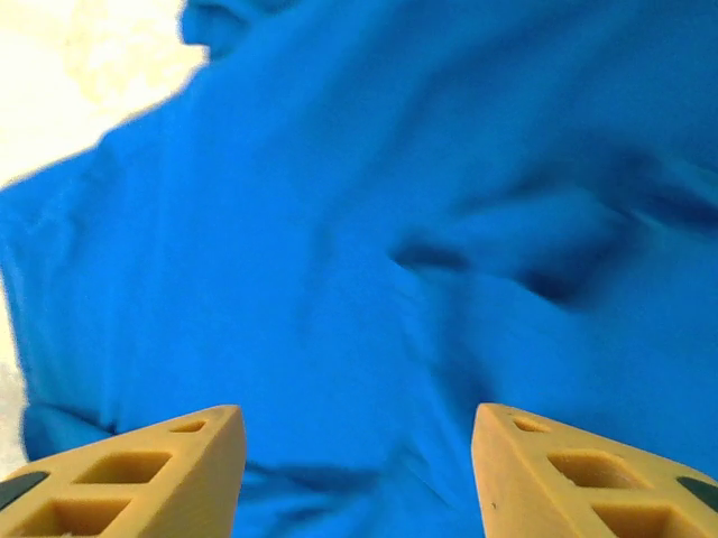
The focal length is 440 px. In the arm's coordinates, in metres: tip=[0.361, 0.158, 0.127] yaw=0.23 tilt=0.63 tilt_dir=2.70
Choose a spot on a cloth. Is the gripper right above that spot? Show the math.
Cloth: pixel (405, 213)
Spot straight below the gripper: (486, 327)
Offset right in the image ≈ -0.037 m
Offset up in the image ≈ 0.048 m
Image right, in the arm's axes = (cos(yaw), sin(yaw)) = (cos(0.23), sin(0.23)) = (0.974, 0.228)
Image up, in the arm's axes = (-sin(yaw), cos(yaw)) = (-0.228, 0.974)
Move = offset right * image right + offset up * image up = -0.037 * (0.974, 0.228) + 0.048 * (-0.228, 0.974) = (-0.047, 0.038) m
Target = tip + move = (0.361, 0.158) + (-0.047, 0.038) = (0.314, 0.196) m
Length of the move = sqrt((-0.047)^2 + 0.038^2) = 0.060 m
Lined up (within 0.02 m)? 0.060 >= 0.02, so no
